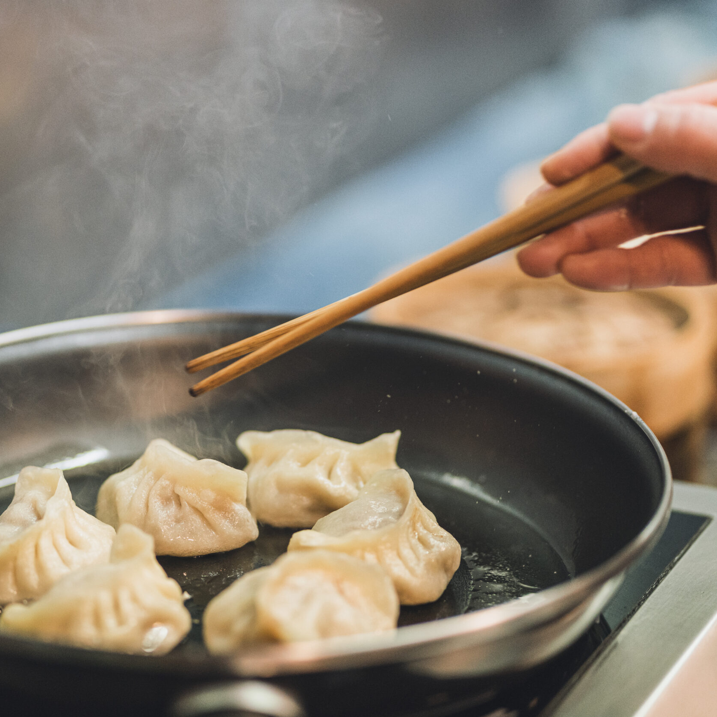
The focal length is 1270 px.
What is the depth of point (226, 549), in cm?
51.3
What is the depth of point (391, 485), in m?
0.52
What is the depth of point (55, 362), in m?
0.59
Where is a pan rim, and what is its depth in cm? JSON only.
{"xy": [250, 658], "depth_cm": 34.6}
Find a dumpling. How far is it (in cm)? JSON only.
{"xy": [301, 601], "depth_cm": 42.0}
